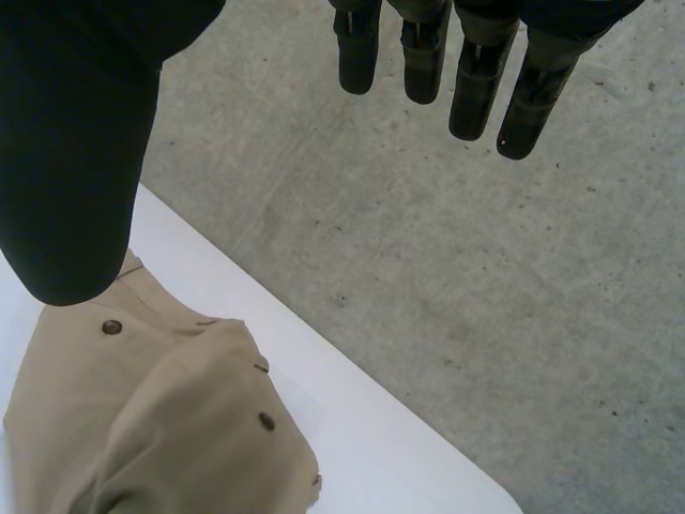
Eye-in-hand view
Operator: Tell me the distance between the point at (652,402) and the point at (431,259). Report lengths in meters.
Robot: Roughly 0.381 meters.
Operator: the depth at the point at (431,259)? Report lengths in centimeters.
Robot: 67.3 centimeters.
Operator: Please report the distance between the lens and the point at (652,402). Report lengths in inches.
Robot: 24.2 inches.
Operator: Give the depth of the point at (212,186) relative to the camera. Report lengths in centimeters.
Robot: It's about 76.0 centimeters away.
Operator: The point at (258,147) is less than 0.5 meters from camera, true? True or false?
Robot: False.
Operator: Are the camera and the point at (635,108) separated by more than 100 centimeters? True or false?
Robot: False.
